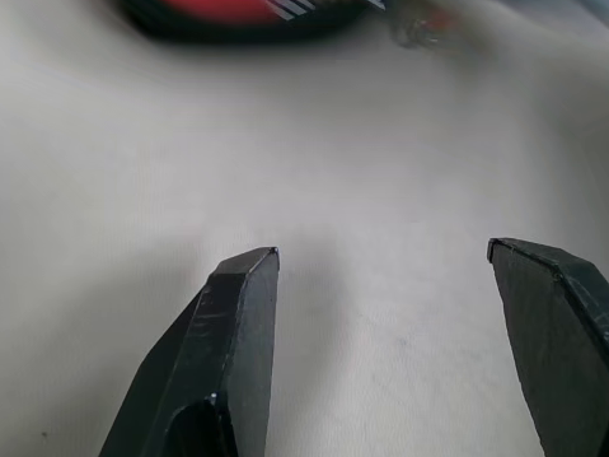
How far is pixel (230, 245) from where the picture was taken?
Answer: 142 millimetres
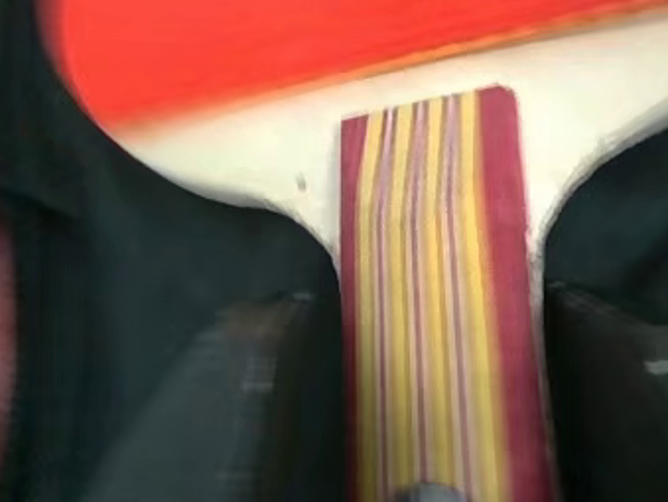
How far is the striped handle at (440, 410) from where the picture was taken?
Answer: 90 millimetres
